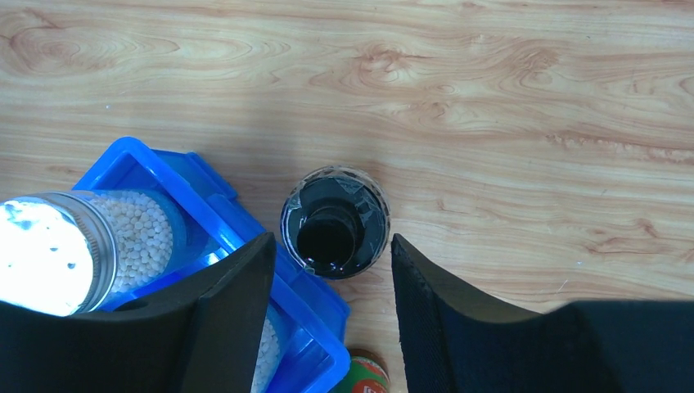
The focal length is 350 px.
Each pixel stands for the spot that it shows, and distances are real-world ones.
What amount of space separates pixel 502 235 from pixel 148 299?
0.265m

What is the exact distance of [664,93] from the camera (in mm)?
267

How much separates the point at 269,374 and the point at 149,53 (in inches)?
10.63

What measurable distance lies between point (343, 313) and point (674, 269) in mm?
262

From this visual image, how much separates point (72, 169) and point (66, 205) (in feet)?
0.661

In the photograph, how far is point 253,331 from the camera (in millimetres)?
113

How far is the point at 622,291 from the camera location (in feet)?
0.910

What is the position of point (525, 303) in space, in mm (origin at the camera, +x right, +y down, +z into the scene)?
(147, 89, 284)

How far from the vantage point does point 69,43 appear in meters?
0.299

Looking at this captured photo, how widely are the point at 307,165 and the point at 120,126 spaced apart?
0.166m

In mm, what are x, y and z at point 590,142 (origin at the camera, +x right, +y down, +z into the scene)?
(193, -40, 273)

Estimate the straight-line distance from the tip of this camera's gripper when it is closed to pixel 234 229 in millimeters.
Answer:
89

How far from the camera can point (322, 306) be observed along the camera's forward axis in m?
0.238

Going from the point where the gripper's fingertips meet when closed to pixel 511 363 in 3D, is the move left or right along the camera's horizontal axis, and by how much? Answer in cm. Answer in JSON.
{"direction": "right", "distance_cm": 2.7}

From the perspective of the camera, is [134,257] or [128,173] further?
[128,173]

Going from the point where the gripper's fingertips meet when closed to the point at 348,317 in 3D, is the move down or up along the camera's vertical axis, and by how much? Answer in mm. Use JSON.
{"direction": "down", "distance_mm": 83}

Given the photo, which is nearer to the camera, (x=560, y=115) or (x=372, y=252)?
(x=372, y=252)

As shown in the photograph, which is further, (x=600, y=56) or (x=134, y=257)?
(x=600, y=56)

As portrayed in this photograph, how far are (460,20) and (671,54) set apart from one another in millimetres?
160

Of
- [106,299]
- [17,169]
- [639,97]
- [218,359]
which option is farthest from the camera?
[17,169]

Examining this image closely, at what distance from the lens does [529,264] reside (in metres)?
0.282

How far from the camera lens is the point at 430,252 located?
0.943 feet

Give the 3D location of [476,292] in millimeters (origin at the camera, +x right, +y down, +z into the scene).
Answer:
(32, 24, 85)

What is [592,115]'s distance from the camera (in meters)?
0.272

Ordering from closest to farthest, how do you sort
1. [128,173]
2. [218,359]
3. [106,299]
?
[218,359]
[106,299]
[128,173]

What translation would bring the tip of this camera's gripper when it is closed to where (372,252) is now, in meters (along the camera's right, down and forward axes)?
(0.021, 0.010, 0.030)

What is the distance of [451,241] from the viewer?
0.285m
